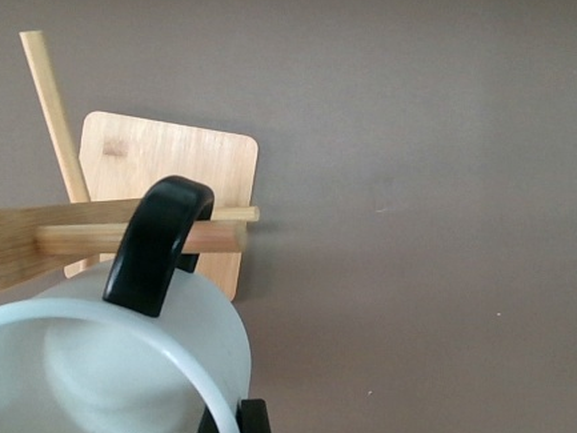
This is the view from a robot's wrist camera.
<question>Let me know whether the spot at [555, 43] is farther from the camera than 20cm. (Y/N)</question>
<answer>Y</answer>
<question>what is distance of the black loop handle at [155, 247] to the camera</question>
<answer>around 13.2cm</answer>
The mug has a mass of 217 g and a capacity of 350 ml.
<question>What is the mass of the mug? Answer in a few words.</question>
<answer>217 g</answer>
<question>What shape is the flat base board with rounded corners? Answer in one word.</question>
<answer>Rectangular</answer>
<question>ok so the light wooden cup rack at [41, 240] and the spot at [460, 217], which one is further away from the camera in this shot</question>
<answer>the spot at [460, 217]</answer>
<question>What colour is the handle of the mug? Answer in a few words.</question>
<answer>Black</answer>
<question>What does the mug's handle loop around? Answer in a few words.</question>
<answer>A wooden peg</answer>
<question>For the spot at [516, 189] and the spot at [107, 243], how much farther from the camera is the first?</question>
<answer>around 32.6cm</answer>
